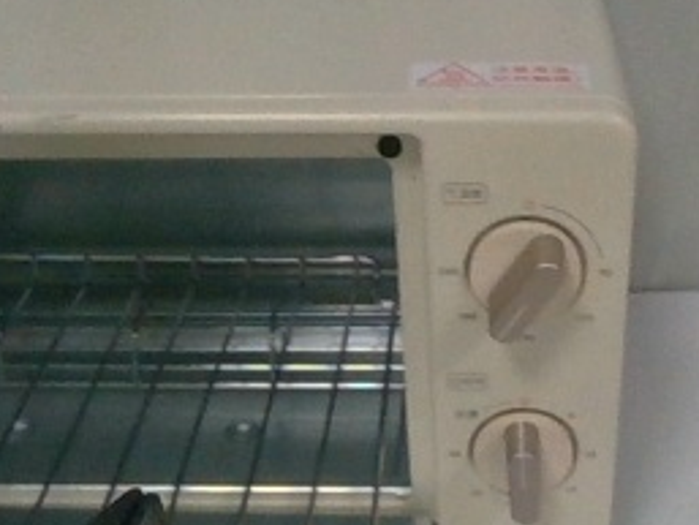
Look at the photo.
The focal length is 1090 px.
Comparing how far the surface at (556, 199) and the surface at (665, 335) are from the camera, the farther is the surface at (665, 335).
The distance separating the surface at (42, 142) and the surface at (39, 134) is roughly 0.003 m.
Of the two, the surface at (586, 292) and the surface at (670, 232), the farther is the surface at (670, 232).
